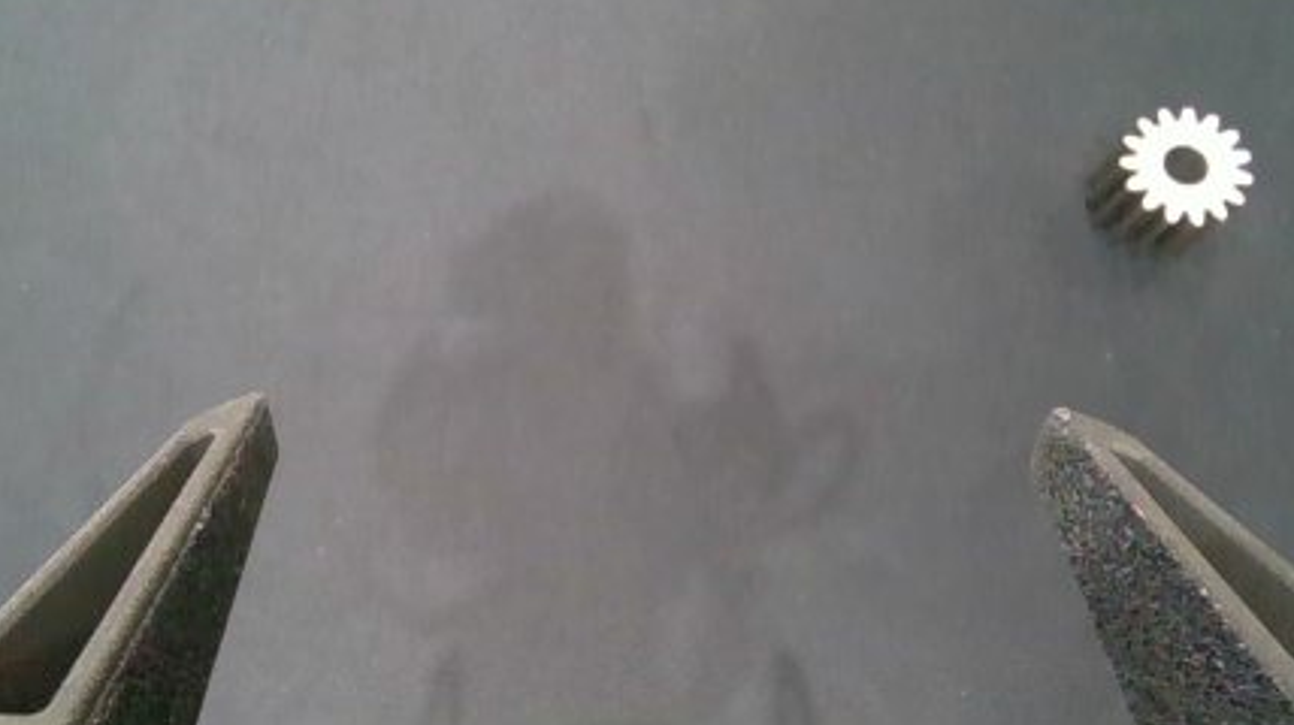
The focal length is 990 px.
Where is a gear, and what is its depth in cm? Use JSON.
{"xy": [1168, 185], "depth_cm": 32.1}
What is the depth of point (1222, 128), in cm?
34.9
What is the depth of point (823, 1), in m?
0.366
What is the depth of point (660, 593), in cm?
32.1
